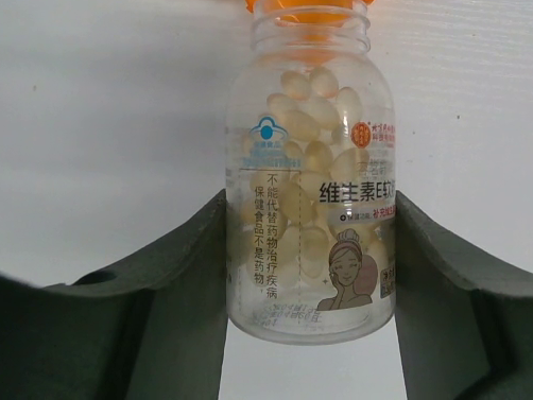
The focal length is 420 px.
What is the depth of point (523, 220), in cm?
19.8
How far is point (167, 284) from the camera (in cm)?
7.8
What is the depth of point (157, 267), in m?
0.08
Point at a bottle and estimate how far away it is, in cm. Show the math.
Pixel: (311, 119)
Edges: (226, 167), (394, 167)
Span in the image = 394 − 226 = 168 px
Actual span ≈ 4.9 cm
Distance from the camera = focal length × actual span / span in the image = 420 × 4.9 / 168 = 12.2 cm
